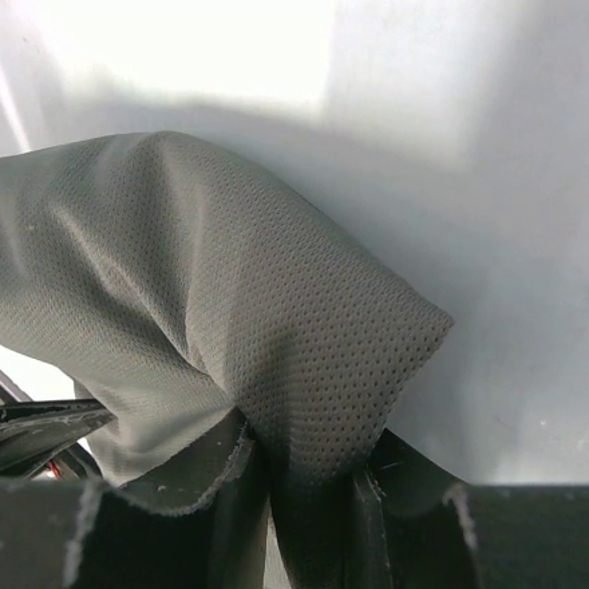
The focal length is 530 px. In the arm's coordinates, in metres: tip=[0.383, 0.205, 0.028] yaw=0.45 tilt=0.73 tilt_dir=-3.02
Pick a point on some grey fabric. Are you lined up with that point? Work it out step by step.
Grey fabric: at (147, 264)
Where the gripper would land if it went straight down: (319, 368)
Gap right in the image ≈ -0.031 m
Gap up in the image ≈ 0.037 m
Image right, in the arm's axes = (cos(yaw), sin(yaw)) = (cos(0.45), sin(0.45)) = (0.900, 0.435)
Image up, in the arm's axes = (-sin(yaw), cos(yaw)) = (-0.435, 0.900)
Move = gap right × image right + gap up × image up = -0.031 × (0.900, 0.435) + 0.037 × (-0.435, 0.900) = (-0.044, 0.020) m
Target = tip + move = (0.383, 0.205) + (-0.044, 0.020) = (0.339, 0.225) m
Distance to move = √((-0.044)² + 0.020²) = 0.048 m
Lined up (within 0.02 m)? 0.048 ≥ 0.02, so no
